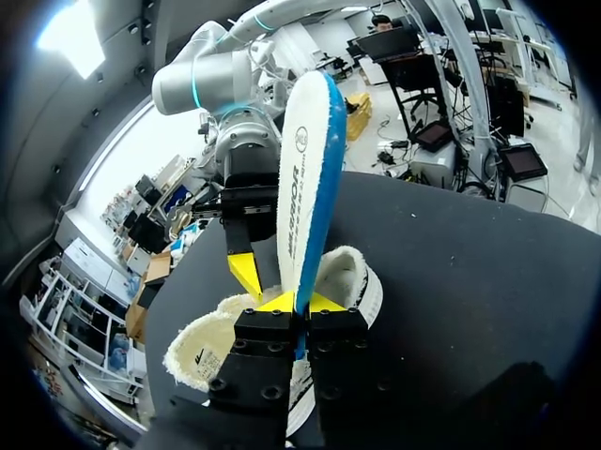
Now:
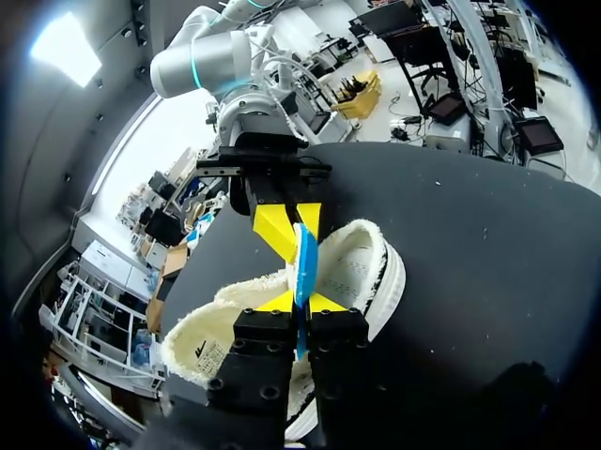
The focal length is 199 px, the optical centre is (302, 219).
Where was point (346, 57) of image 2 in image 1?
[341, 77]
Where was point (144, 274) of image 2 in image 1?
[124, 278]
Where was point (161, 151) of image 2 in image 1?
[151, 155]
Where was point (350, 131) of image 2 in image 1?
hidden
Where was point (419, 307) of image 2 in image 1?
[391, 321]
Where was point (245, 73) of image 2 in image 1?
[244, 97]
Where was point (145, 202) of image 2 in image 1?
[130, 205]
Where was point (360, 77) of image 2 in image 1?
[352, 99]
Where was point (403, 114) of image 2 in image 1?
[391, 138]
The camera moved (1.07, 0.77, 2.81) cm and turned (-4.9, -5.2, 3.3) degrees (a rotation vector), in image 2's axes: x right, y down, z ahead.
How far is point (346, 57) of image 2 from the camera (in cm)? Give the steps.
Match in image 1: (341, 77)
Lens distortion: too large to triangulate
Estimated depth ≈ 434.2 cm
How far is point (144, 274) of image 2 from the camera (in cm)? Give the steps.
Match in image 1: (124, 278)
Lens distortion: too large to triangulate
Estimated depth ≈ 308.1 cm
